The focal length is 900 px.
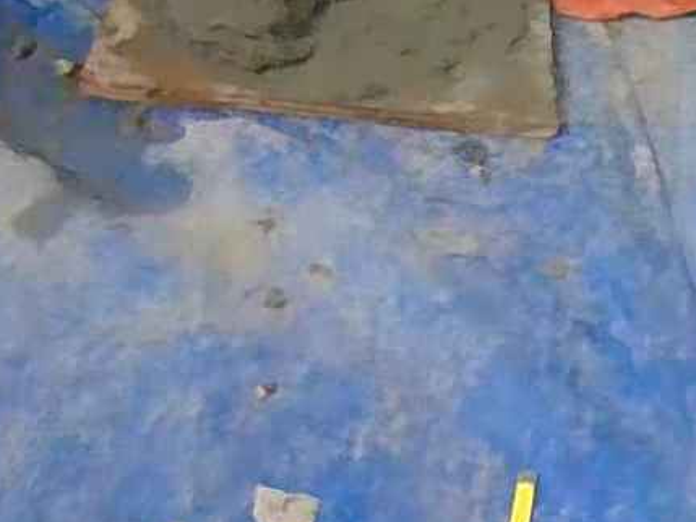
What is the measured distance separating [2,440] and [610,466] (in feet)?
1.385

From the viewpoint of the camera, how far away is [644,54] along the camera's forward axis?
2.857 ft

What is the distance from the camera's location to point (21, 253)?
2.459 ft

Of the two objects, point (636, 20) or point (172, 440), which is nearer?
point (172, 440)

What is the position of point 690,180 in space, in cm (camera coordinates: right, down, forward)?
(31.0, -7.2, 78.0)

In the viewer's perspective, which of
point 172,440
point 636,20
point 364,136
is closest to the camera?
point 172,440

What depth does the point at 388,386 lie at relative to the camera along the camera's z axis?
68.7 centimetres

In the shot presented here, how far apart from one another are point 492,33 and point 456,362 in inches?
13.98

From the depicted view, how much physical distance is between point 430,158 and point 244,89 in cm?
17.7

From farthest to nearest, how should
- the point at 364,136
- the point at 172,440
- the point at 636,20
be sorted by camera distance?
the point at 636,20 > the point at 364,136 > the point at 172,440

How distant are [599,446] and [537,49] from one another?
398mm

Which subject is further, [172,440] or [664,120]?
[664,120]

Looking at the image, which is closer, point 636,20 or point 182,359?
point 182,359

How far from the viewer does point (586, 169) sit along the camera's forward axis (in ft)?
2.581

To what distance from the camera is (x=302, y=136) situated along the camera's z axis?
0.789m

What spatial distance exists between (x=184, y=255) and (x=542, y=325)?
0.288 m

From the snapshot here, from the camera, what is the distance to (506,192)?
30.36 inches

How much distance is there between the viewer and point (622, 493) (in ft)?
2.100

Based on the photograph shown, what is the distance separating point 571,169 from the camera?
2.577 ft

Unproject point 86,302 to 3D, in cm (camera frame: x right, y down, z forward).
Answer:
(-19.4, 2.7, 73.1)

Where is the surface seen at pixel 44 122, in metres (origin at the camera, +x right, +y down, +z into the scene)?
(-0.253, -0.121, 0.802)

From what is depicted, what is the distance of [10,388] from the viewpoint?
704 mm

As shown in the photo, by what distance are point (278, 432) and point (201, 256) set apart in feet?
0.517
